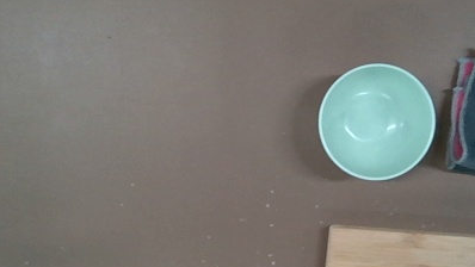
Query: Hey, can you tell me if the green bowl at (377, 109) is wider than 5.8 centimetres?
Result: yes
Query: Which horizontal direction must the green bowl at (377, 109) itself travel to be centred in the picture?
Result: left
